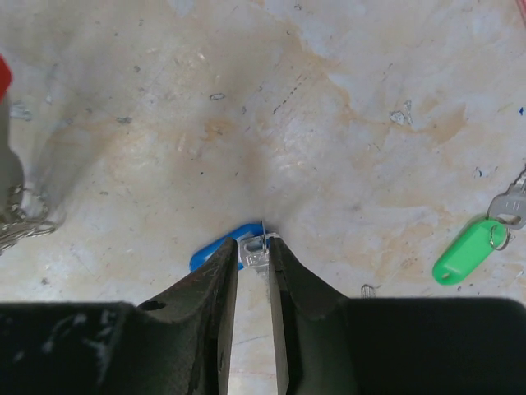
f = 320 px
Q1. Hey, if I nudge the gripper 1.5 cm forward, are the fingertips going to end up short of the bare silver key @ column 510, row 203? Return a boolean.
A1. true

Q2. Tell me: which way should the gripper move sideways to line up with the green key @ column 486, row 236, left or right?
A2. right

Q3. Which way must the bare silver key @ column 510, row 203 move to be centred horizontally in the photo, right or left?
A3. left

